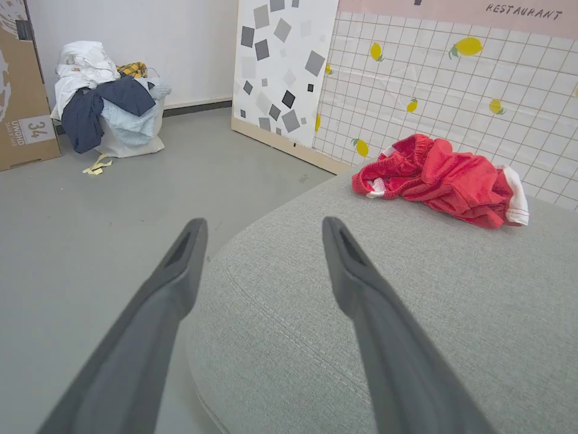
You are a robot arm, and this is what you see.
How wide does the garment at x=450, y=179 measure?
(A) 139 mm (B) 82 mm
B
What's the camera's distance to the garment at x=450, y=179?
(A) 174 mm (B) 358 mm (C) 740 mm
B
